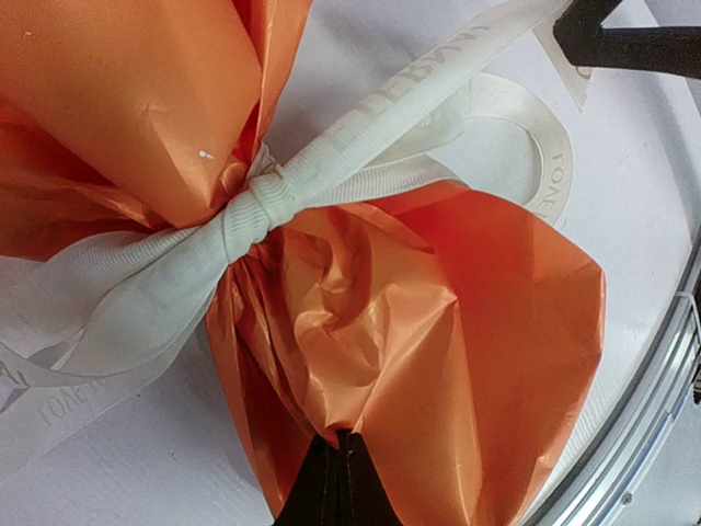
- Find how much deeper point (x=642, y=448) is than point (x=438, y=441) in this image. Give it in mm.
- Roughly 119 millimetres
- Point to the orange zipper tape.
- No orange zipper tape in view
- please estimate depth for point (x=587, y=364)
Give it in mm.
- Roughly 102 millimetres
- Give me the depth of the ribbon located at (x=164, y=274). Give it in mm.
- Roughly 74 millimetres
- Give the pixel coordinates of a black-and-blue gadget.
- Not in this picture
